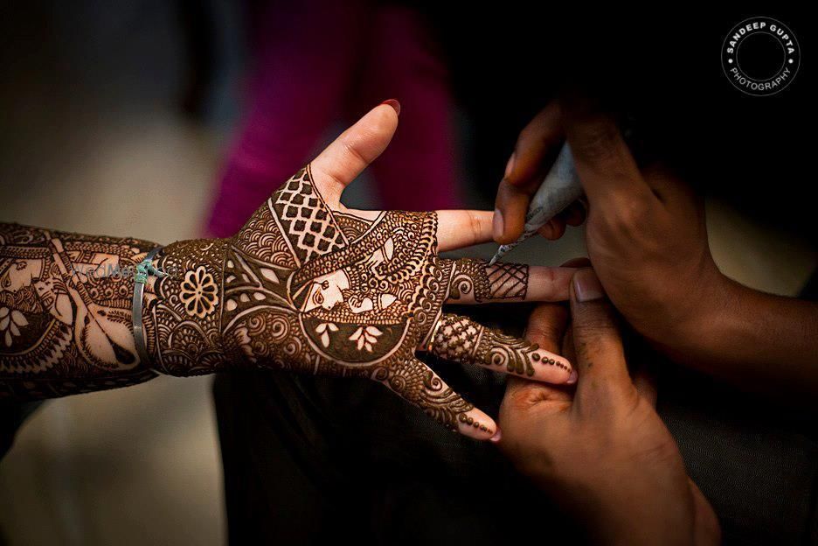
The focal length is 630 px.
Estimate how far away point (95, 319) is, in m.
0.299
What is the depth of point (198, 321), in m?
0.288
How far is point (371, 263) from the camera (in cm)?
29.3
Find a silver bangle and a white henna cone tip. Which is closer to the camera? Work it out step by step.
Silver bangle: pixel (137, 303), depth ≈ 29.2 cm
White henna cone tip: pixel (549, 199), depth ≈ 25.3 cm
Compare the depths: 25.3 < 29.2
Closer: white henna cone tip
